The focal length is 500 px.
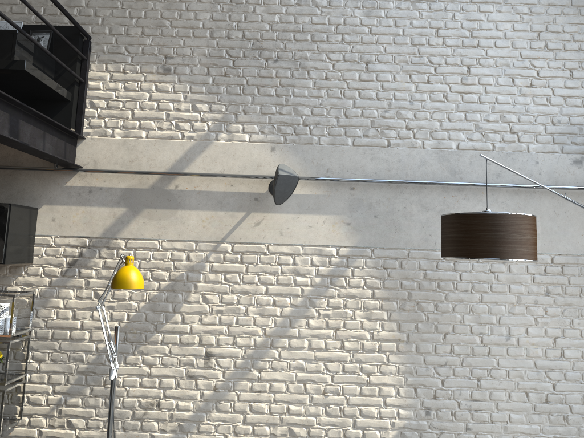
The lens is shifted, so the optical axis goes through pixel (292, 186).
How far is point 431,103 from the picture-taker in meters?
4.01

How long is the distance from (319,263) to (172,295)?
1138mm

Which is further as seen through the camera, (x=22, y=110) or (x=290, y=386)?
(x=290, y=386)

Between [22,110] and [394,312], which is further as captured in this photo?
[394,312]

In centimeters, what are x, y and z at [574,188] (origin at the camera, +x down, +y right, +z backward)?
(2, 216, -387)

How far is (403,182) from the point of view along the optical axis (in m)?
3.87

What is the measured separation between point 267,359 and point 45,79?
8.36 feet

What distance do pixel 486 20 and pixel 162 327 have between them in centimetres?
352

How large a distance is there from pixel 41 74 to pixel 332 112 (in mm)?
2107

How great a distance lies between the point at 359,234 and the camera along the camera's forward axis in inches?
152

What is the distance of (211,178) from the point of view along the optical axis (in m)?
3.93

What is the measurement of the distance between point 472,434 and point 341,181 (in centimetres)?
209

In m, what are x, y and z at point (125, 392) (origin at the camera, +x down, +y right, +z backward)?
(1.52, -1.23, -3.72)

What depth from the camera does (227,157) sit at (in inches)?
155

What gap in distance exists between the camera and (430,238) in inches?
152

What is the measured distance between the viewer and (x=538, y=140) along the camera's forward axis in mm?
3972

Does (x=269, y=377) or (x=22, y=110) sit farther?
(x=269, y=377)

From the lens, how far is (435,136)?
3972 mm

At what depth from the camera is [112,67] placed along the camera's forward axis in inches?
159

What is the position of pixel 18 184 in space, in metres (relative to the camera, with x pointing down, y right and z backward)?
(-0.01, -2.13, -3.92)

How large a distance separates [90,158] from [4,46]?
0.98 m
